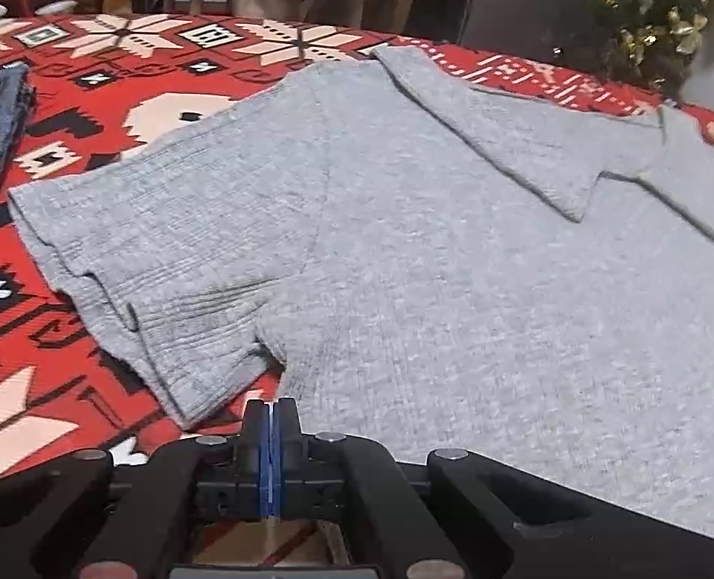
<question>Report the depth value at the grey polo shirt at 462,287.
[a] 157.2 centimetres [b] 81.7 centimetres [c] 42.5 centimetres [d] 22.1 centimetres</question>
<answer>d</answer>
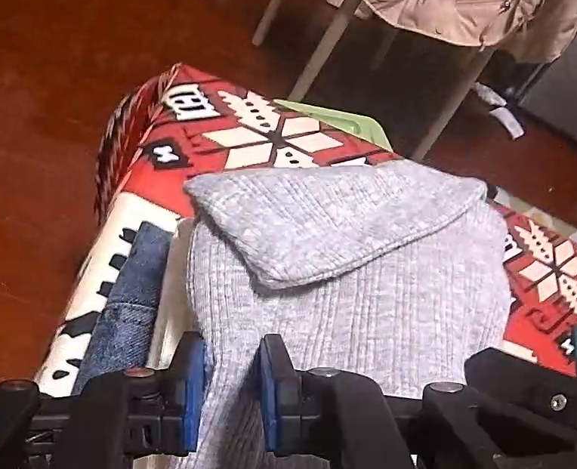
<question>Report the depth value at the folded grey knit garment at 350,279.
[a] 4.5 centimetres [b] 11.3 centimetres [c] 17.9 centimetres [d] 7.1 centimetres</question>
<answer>c</answer>
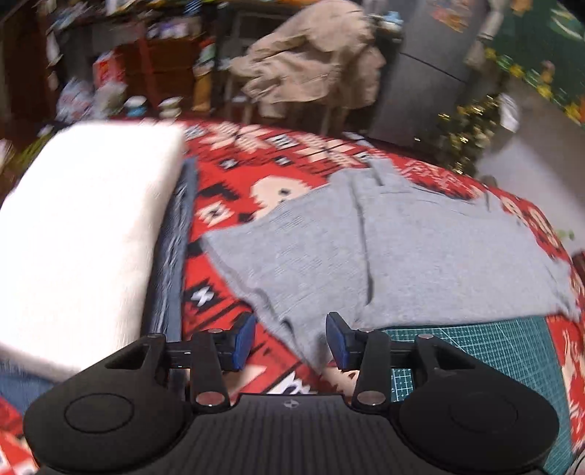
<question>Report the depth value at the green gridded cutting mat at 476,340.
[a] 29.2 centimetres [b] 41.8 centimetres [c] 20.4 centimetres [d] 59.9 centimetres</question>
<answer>c</answer>
